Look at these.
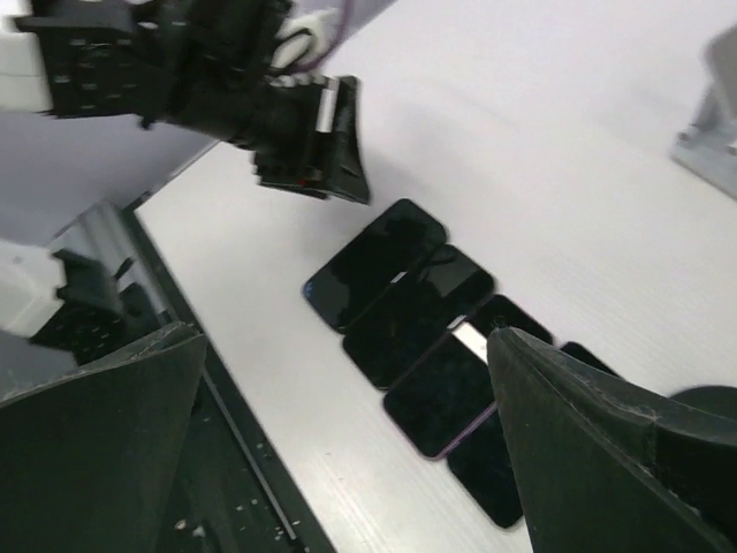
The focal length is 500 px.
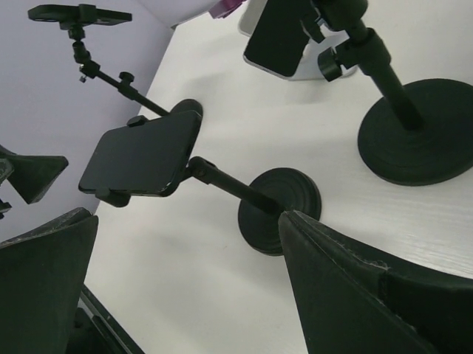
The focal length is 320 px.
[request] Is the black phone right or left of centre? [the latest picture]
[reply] left
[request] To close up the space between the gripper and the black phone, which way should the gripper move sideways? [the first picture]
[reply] right
